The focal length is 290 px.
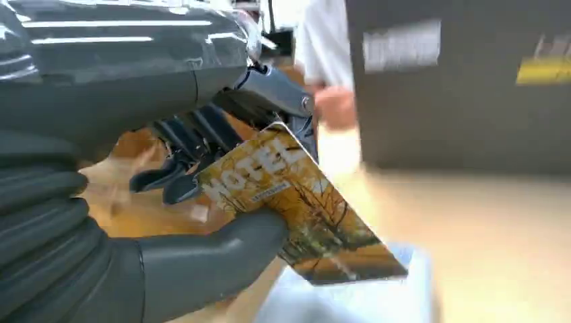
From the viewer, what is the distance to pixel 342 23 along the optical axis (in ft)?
2.644

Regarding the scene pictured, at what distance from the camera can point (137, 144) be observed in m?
0.321

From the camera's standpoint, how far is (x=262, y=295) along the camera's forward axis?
0.607ft

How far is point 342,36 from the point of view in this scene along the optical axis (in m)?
0.819

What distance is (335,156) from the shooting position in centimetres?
38.3

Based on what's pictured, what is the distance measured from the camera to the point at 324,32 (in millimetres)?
839

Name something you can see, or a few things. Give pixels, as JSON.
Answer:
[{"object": "pale sensor", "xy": [403, 299]}, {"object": "yellow card", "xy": [304, 215]}]

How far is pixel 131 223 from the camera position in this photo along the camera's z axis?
0.193 meters

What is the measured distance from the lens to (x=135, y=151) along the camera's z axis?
321 mm
